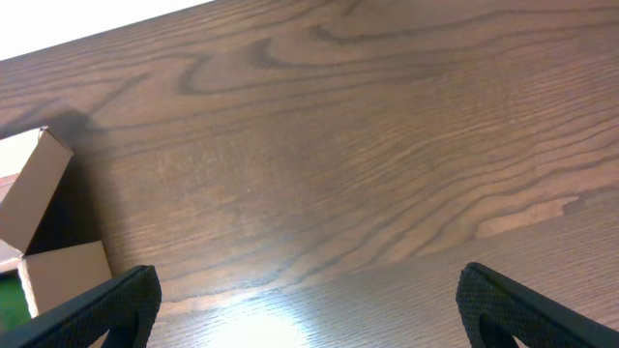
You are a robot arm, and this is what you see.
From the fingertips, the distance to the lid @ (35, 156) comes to 34.6 centimetres.
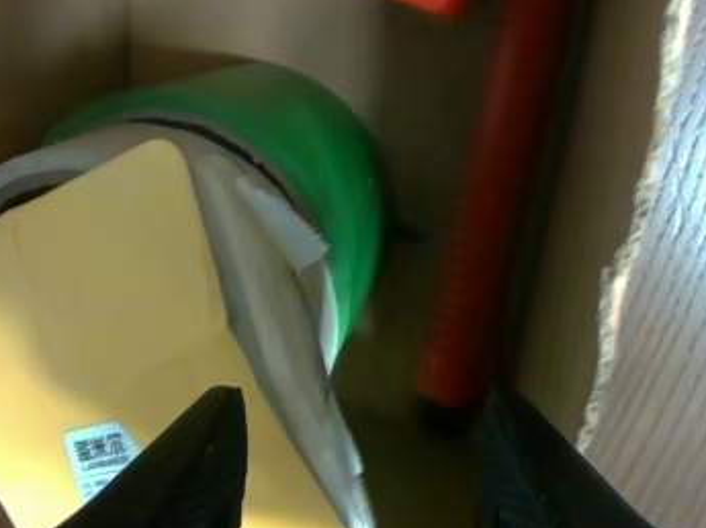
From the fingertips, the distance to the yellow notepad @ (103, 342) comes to 5.2 centimetres.
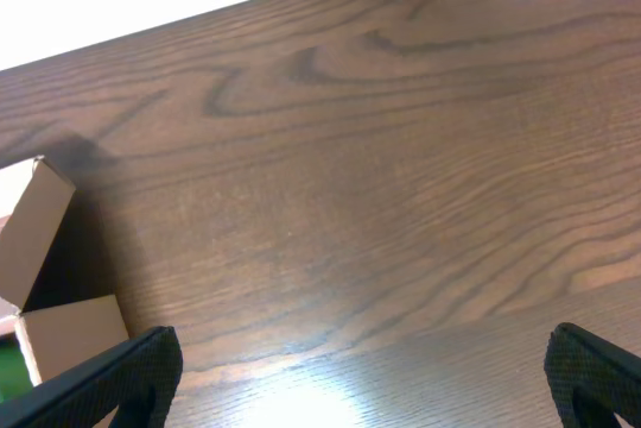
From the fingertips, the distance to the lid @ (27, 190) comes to 34.3 centimetres.
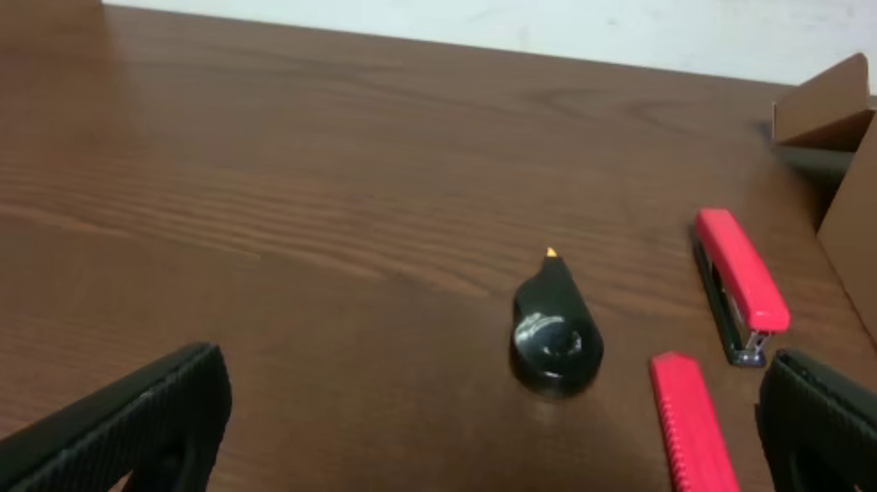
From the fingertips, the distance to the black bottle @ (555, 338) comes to 19.1 centimetres.
